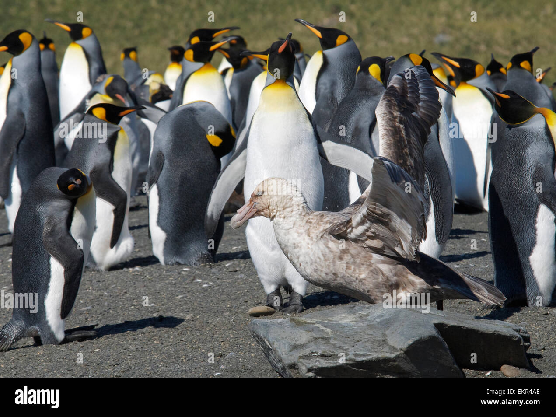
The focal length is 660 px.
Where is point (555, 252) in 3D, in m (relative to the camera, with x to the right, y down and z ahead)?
(1.80, 0.29, 4.25)

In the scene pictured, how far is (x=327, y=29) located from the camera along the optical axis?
7.19 m

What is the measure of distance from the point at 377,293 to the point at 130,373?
1.29 m

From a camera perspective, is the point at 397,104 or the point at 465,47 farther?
the point at 465,47

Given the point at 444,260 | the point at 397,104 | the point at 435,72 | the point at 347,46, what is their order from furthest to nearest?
1. the point at 435,72
2. the point at 347,46
3. the point at 444,260
4. the point at 397,104

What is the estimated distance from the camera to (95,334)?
389cm

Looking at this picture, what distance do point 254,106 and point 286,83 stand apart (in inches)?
141

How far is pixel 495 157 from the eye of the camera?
177 inches

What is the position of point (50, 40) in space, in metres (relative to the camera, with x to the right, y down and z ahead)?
(-4.11, -3.04, 11.86)

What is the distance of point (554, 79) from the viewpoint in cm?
2406

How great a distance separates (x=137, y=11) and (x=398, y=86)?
30.2 metres

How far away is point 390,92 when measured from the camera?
12.6ft

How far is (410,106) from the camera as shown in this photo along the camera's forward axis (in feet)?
12.6

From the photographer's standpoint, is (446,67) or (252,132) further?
(446,67)

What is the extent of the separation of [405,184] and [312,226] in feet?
2.28

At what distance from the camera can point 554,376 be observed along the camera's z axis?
299 cm

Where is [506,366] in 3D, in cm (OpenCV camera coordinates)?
(106, 74, 305)

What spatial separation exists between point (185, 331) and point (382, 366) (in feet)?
5.11

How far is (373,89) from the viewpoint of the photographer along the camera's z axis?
560 cm

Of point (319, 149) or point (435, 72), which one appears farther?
point (435, 72)

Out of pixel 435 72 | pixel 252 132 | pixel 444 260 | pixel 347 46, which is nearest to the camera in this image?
pixel 252 132

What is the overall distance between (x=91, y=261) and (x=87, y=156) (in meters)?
0.92

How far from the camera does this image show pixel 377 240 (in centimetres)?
314
